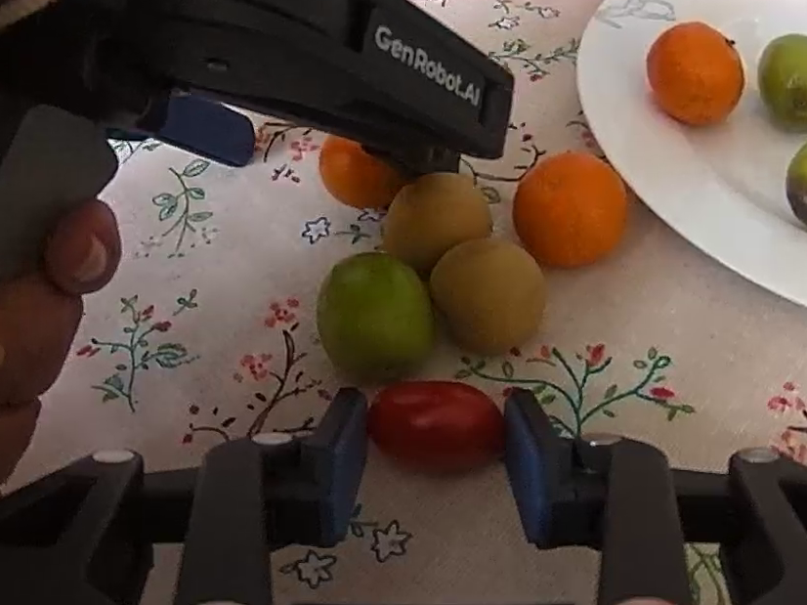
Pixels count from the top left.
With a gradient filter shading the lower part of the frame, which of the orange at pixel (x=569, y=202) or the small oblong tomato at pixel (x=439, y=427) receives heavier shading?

the small oblong tomato

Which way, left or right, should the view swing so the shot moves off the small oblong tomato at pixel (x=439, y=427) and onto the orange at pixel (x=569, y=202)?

right

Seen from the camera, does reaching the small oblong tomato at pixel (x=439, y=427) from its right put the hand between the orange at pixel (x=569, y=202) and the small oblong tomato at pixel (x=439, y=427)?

yes

